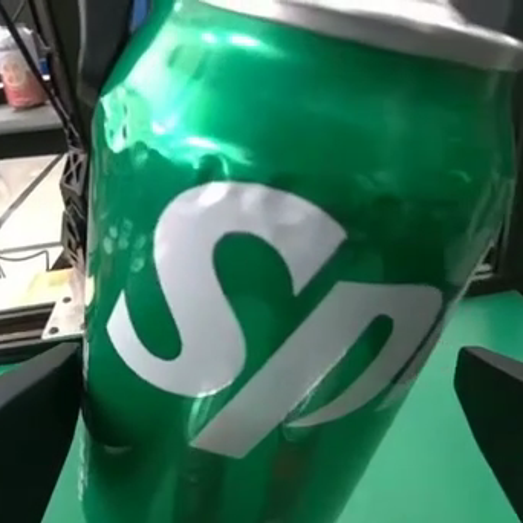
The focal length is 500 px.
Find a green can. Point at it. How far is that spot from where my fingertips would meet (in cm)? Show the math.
Where the fingertips would meet: pixel (273, 366), depth: about 11.0 cm
Green can: pixel (303, 170), depth: about 5.9 cm
Forward = object depth - fingertip depth = 5.9 - 11.0 = -5.1 cm
Right of the fingertips: about -0.1 cm
Down from the fingertips: about -3.2 cm
Straight-line distance = sqrt(forward^2 + right^2 + down^2) = sqrt((-5.1)^2 + (-0.1)^2 + (-3.2)^2) = 6.0 cm
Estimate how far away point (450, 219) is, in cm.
6.3
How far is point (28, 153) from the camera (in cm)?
76.7
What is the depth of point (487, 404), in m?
0.092
